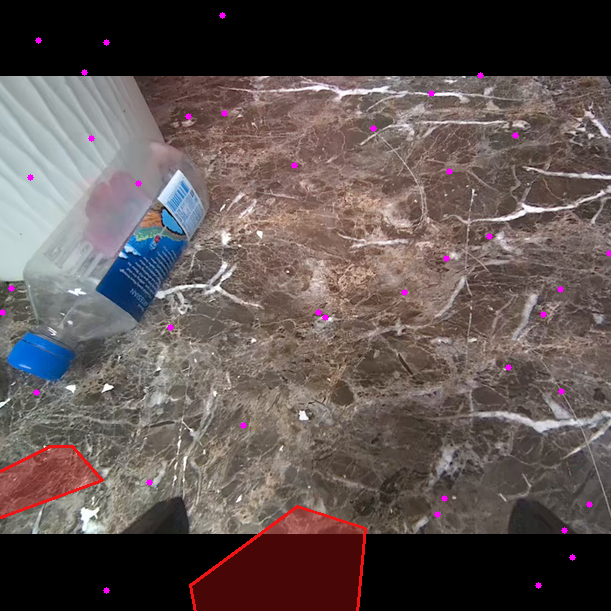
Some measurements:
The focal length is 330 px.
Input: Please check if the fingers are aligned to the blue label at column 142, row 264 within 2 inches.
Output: No.
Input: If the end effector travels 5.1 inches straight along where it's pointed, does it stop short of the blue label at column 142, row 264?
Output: Yes.
